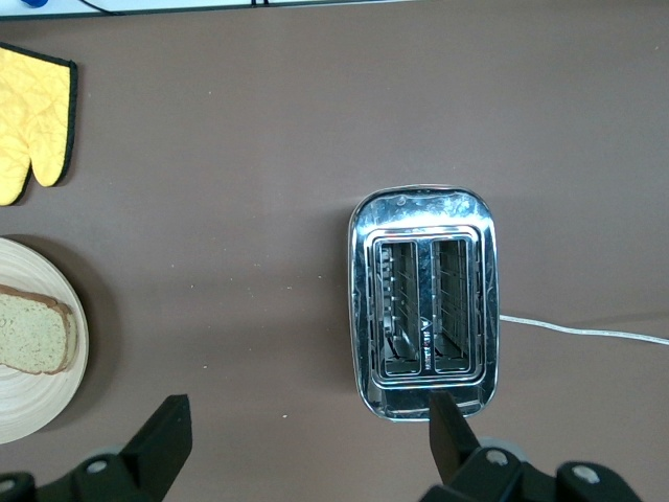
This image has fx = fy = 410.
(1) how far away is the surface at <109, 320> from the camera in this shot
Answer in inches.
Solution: around 24.0 in
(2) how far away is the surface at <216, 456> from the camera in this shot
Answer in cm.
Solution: around 61.9 cm
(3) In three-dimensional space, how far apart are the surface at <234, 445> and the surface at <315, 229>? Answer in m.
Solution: around 0.353 m
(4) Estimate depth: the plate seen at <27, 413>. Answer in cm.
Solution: around 58.8 cm
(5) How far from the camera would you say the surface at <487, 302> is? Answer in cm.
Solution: around 42.5 cm
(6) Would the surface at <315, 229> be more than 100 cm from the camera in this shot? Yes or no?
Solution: no
